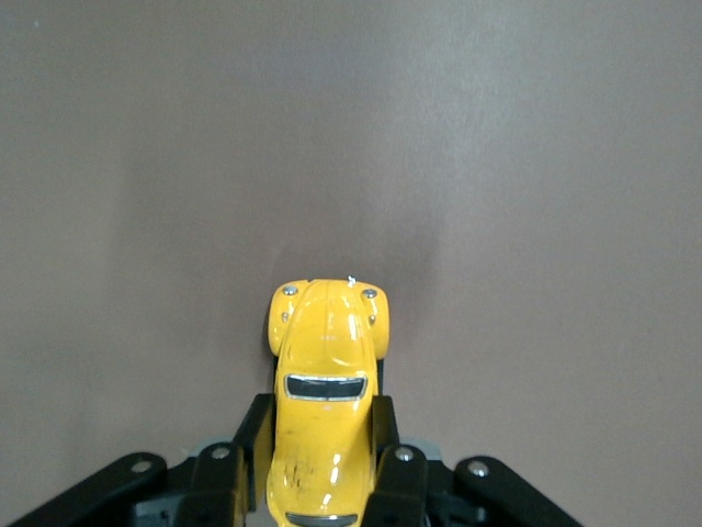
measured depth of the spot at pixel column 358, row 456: 5.7 in
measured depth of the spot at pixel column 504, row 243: 7.3 in
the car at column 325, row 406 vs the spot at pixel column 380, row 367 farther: the spot at pixel column 380, row 367
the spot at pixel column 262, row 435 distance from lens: 5.4 in
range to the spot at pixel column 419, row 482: 4.1 in
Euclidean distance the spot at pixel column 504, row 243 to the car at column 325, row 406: 4.1 in
